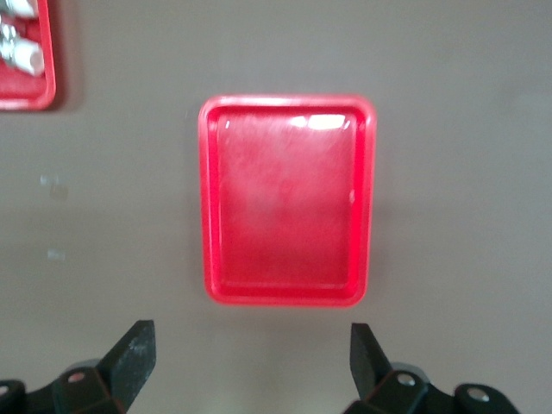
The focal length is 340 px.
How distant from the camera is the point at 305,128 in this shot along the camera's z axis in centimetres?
52.3

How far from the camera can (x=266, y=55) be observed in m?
0.51

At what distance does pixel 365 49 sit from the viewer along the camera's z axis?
1.634 feet

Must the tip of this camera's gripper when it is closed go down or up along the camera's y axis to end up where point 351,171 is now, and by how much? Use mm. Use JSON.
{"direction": "up", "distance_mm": 119}

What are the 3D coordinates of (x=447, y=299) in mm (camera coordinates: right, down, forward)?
(288, 156, 564)

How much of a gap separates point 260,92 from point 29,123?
0.38 meters

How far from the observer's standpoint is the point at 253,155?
53.5 centimetres

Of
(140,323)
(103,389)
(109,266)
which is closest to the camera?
(103,389)

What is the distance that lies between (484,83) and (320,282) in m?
0.40

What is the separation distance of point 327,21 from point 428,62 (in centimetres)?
16.4

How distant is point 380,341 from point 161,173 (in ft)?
1.55

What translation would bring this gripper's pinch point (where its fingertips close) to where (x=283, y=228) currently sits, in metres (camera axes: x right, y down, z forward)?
(0.019, -0.027, 0.391)

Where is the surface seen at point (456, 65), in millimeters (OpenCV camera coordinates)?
(268, -214, 496)

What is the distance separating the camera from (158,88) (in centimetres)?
52.4

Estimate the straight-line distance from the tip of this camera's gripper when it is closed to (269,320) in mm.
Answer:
446

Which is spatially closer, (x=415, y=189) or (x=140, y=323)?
(x=140, y=323)

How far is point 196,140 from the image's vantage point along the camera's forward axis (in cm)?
53.6

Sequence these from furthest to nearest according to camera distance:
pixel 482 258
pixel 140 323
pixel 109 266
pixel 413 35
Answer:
pixel 109 266
pixel 482 258
pixel 413 35
pixel 140 323

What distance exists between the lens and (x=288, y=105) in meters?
0.50

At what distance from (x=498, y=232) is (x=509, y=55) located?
0.27m

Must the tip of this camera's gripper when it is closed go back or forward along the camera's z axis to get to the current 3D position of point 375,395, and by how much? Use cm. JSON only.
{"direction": "back", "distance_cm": 6.5}

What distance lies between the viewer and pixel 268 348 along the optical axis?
59.8cm

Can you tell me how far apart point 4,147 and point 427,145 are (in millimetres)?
693

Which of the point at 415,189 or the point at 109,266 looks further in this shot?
the point at 109,266

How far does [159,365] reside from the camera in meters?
0.62

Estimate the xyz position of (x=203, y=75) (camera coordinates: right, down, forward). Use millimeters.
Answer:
(-115, -207, 517)

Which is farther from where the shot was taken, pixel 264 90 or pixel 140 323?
pixel 264 90
